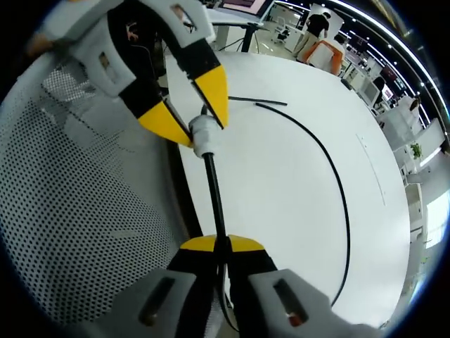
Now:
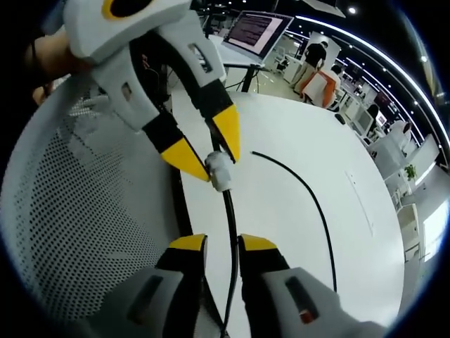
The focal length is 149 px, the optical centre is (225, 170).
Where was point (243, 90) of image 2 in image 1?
[243, 50]
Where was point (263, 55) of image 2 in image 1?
[260, 15]
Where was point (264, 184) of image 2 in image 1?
[270, 137]
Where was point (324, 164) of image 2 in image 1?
[334, 124]
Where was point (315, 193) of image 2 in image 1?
[327, 151]
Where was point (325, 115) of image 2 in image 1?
[330, 79]
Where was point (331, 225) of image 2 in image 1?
[346, 189]
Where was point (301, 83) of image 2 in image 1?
[305, 52]
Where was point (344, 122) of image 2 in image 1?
[350, 88]
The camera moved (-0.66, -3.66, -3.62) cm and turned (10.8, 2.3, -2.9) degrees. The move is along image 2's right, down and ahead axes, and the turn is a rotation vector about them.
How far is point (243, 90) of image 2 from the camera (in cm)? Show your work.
Match in image 1: (243, 50)
Lens distortion: too large to triangulate
Depth by eye ≈ 68.3 cm
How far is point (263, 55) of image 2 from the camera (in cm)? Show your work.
Match in image 1: (260, 15)
Lens distortion: too large to triangulate
Depth by eye ≈ 40.3 cm
